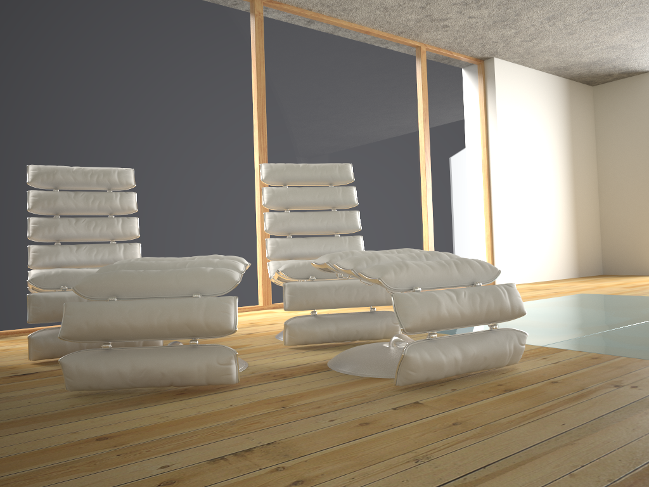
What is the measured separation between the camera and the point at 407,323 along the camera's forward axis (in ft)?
5.62

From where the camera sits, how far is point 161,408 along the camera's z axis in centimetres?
163

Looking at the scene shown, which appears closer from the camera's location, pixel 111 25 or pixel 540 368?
pixel 540 368

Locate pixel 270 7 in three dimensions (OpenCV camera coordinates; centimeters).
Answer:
(-43, -175, 450)

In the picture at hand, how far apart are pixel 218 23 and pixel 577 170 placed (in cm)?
489

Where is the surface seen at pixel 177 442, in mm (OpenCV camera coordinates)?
(-348, 511, 1328)

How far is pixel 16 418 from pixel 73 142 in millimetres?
2345

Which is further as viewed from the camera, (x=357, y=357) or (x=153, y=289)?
(x=357, y=357)

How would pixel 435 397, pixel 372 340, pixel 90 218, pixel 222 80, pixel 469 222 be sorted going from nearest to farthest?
pixel 435 397
pixel 372 340
pixel 90 218
pixel 222 80
pixel 469 222

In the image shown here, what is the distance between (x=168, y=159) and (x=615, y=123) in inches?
228

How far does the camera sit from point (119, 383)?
1785 mm

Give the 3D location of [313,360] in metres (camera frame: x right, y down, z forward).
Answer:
(-0.04, 0.54, 2.26)

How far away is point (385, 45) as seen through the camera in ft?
17.3

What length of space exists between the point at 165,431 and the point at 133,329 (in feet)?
1.52

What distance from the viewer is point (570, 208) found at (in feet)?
22.4

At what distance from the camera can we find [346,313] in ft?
8.56

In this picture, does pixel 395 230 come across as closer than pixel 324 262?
No

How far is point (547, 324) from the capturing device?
120 inches

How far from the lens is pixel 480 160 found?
19.8 feet

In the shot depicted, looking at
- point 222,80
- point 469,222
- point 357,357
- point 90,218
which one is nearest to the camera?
point 357,357

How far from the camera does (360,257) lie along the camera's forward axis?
6.60 ft

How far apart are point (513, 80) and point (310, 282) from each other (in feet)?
15.3

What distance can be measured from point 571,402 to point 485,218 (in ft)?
15.3
